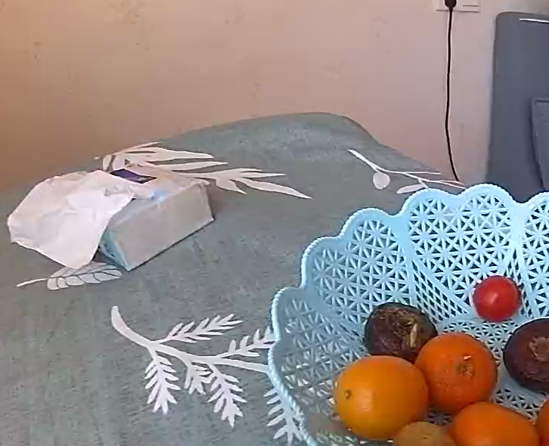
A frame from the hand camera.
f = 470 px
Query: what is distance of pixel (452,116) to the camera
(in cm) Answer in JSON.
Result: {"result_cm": 141.5}
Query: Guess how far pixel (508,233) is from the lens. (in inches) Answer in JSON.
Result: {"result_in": 10.3}
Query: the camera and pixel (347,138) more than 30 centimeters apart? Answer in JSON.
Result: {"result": true}
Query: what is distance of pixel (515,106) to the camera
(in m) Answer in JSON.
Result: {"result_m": 1.342}
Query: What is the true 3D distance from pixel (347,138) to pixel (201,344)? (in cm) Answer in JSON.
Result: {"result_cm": 33.9}
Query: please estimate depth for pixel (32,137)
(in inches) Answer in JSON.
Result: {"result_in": 39.2}
